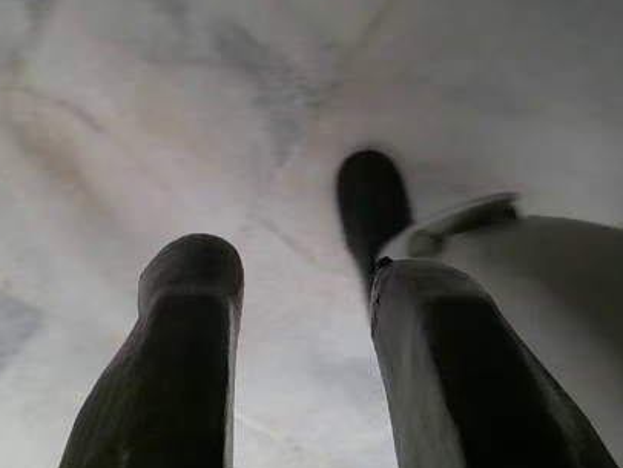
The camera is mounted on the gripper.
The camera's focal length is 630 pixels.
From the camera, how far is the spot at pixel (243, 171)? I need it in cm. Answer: 63.6
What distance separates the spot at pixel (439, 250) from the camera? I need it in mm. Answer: 295
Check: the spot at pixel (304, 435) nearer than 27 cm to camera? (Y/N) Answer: N.
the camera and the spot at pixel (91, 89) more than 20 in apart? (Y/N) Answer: Y.
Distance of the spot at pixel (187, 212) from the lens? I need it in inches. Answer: 25.2
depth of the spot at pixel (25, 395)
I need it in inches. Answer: 26.2
